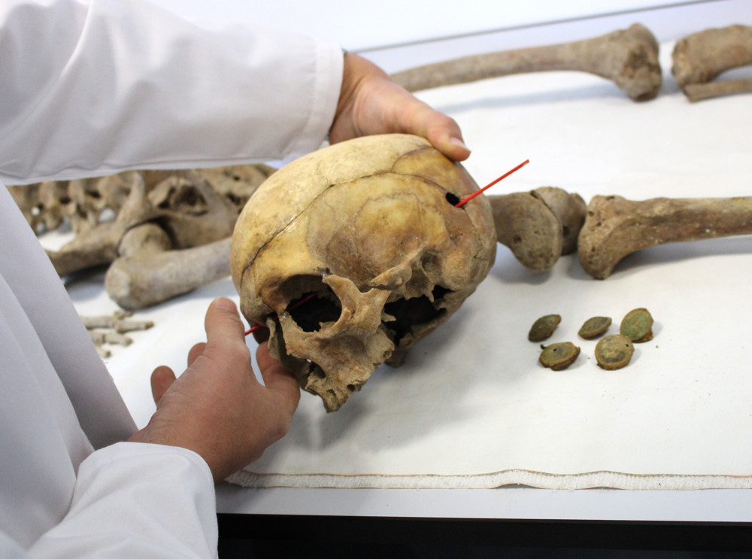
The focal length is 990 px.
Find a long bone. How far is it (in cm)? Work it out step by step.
Location: (210, 262)
Edge pixels: (104, 277), (582, 220)
Size in the image = √((582 - 104)² + (277 - 220)²) = 481 px
True size ≈ 40.0 cm
Depth = focal length × true size / size in the image = 990 × 40.0 / 481 = 82.3 cm
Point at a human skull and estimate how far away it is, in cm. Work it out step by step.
Location: (359, 258)
Edge pixels: (271, 337), (460, 165)
Size in the image = √((460 - 271)² + (337 - 165)²) = 256 px
True size ≈ 15.2 cm
Depth = focal length × true size / size in the image = 990 × 15.2 / 256 = 58.8 cm
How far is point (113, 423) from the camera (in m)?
0.560
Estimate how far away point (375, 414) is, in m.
0.617
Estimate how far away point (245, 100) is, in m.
0.716
